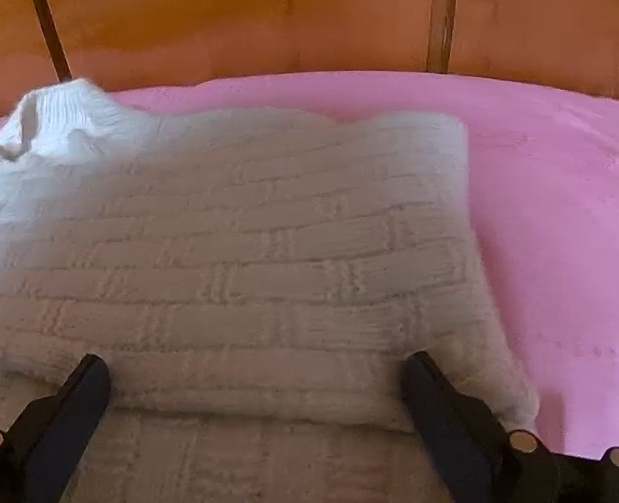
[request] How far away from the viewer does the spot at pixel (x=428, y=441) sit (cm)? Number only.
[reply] 8.8
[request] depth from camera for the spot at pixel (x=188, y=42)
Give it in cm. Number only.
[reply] 31.7
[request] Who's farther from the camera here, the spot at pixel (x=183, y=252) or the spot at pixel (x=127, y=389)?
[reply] spot at pixel (x=183, y=252)
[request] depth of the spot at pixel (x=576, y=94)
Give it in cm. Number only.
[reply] 35.4
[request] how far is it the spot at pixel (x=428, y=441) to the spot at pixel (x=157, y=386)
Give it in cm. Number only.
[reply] 7.8
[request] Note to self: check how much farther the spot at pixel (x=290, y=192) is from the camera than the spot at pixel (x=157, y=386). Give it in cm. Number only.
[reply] 5.6
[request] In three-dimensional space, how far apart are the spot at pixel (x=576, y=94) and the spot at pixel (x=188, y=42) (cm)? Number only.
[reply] 42.3
